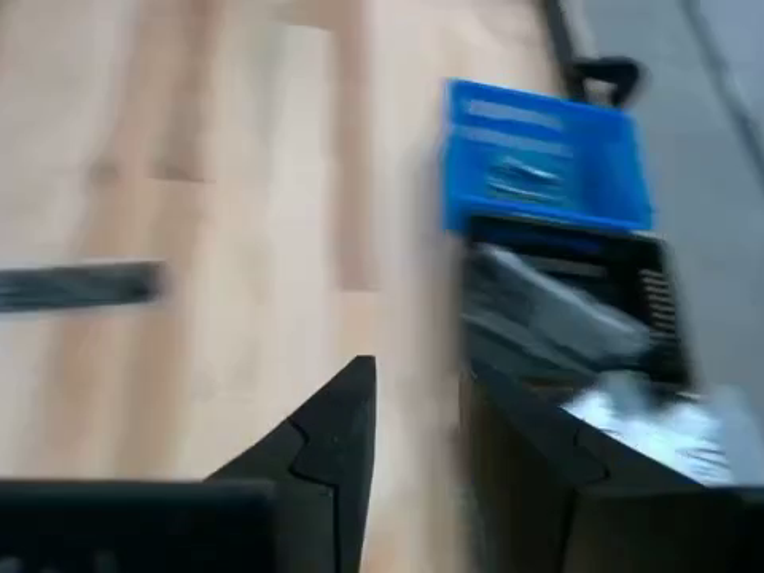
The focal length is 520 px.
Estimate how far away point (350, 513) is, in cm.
7.1
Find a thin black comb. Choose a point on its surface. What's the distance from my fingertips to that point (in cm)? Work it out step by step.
Where the fingertips would meet: at (419, 376), depth ≈ 10.9 cm
Thin black comb: at (53, 287), depth ≈ 32.8 cm
Forward = object depth - fingertip depth = 32.8 - 10.9 = 21.9 cm
Right of the fingertips ≈ -21.2 cm
Down from the fingertips ≈ -1.9 cm
Distance = √(forward² + right² + down²) = √(21.9² + (-21.2)² + (-1.9)²) = 30.5 cm
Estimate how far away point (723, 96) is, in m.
1.971
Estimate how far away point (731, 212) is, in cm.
172.0
